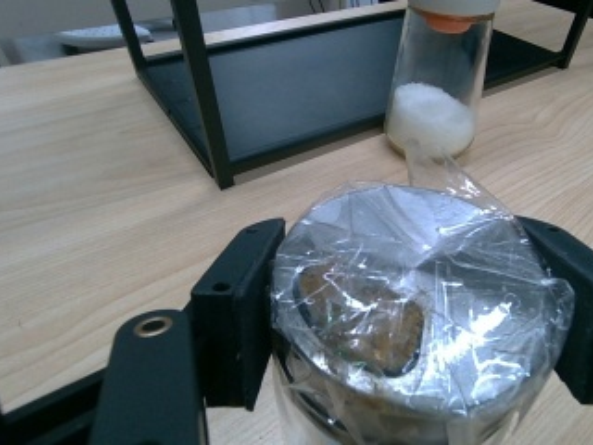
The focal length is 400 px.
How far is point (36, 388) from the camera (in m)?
0.164
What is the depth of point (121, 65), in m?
0.395
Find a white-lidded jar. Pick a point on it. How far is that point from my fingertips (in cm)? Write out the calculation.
Where the fingertips would meet: at (390, 249), depth ≈ 11.4 cm
White-lidded jar: at (447, 28), depth ≈ 23.1 cm
Forward = object depth - fingertip depth = 23.1 - 11.4 = 11.7 cm
Right of the fingertips ≈ 4.3 cm
Down from the fingertips ≈ -12.0 cm
Distance = √(forward² + right² + down²) = √(11.7² + 4.3² + (-12.0)²) = 17.3 cm
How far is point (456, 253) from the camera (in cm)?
7.2
